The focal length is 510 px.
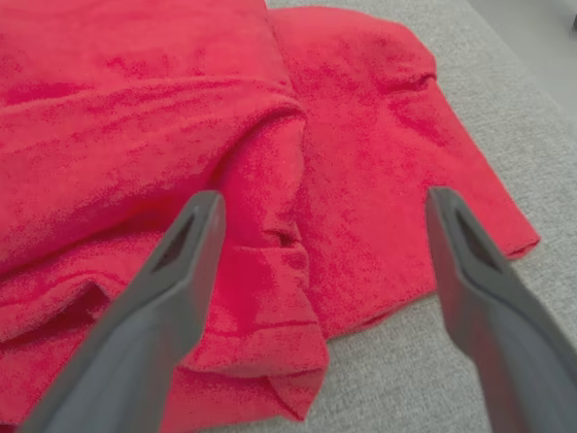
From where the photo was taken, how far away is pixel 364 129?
0.636 ft

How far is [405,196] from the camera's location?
0.184m

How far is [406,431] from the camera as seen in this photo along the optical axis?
0.154m

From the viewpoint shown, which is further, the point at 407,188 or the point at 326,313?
the point at 407,188

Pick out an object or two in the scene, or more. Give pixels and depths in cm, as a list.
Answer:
- garment (6,176): 13.4 cm

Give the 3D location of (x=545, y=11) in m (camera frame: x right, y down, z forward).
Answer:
(0.450, -0.356, 0.842)

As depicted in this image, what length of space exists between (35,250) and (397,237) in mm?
111

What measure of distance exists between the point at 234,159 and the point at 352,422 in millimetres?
85

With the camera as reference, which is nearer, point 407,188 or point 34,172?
point 34,172

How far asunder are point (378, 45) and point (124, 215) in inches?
4.76

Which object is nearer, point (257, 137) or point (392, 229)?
point (257, 137)

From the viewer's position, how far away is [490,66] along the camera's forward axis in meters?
0.231

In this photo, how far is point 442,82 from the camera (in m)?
0.223

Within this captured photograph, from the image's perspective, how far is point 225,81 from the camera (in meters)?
0.153

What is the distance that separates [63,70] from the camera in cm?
16.0

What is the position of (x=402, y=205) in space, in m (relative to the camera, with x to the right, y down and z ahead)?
(0.041, -0.004, 0.182)

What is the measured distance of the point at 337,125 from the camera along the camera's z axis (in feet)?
0.633

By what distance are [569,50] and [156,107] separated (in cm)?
84.0
